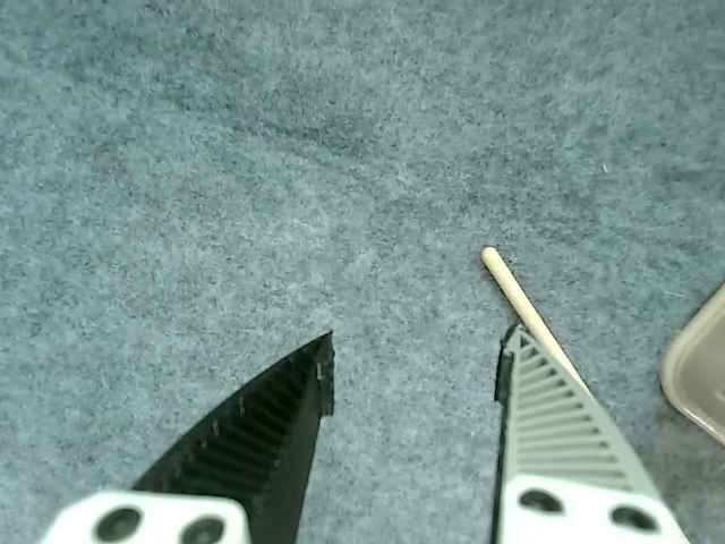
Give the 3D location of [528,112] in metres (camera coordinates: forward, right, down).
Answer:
(0.171, 0.056, -0.053)

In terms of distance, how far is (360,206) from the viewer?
0.178 metres

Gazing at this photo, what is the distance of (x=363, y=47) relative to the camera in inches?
6.70

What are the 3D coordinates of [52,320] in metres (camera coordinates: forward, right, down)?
(0.190, -0.114, 0.018)

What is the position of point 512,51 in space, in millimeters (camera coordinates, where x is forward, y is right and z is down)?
(168, 49, -72)

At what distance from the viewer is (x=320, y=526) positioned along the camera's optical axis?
195 mm

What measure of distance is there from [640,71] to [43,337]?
22.9 cm

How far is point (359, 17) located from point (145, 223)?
10.2 cm

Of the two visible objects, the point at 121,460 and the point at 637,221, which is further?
the point at 121,460

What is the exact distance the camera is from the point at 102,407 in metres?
0.195

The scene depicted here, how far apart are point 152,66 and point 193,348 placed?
10.0cm

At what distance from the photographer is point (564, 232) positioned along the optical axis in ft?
0.580

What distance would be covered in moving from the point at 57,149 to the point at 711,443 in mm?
258

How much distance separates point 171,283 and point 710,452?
20.6 cm

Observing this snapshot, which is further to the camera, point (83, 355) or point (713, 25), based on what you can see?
point (83, 355)

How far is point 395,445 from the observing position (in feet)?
0.621

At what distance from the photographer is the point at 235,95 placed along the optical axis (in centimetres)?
17.5

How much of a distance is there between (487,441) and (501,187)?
92 millimetres

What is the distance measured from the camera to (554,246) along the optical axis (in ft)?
0.583

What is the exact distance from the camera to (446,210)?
0.582ft

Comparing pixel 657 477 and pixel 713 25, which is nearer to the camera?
pixel 713 25
